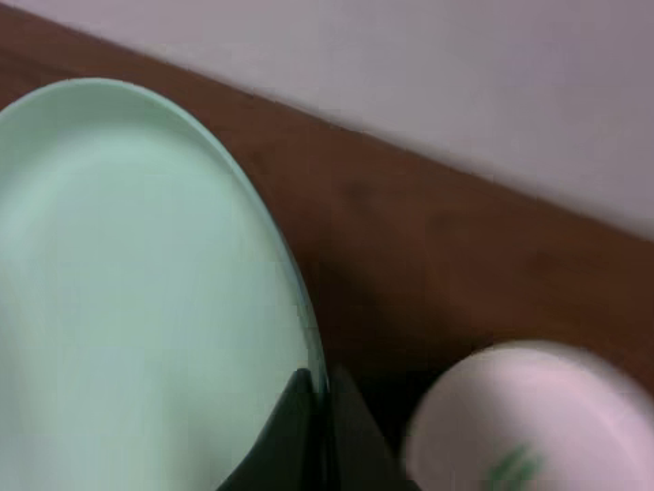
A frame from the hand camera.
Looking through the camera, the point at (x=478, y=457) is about 29.5 centimetres away.
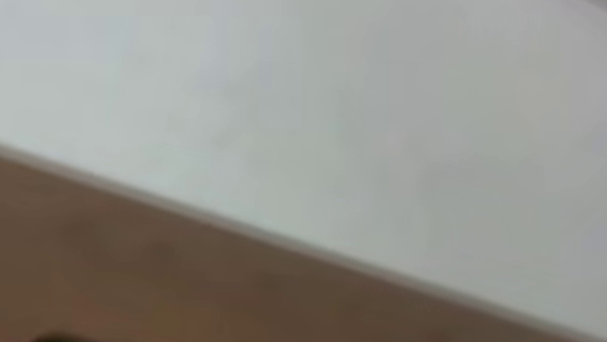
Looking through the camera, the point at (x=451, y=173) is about 67.9 centimetres away.
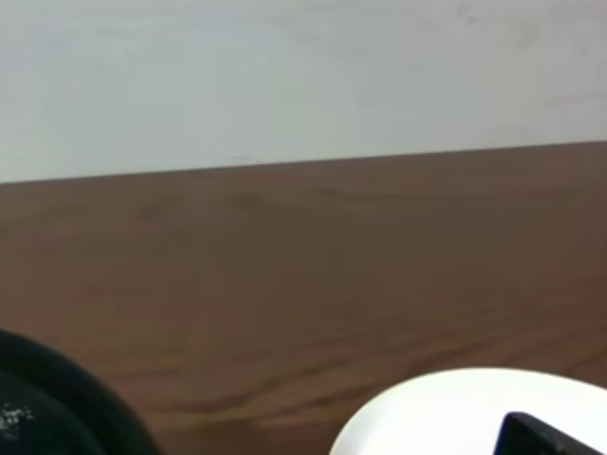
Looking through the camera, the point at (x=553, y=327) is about 41.9 centimetres away.
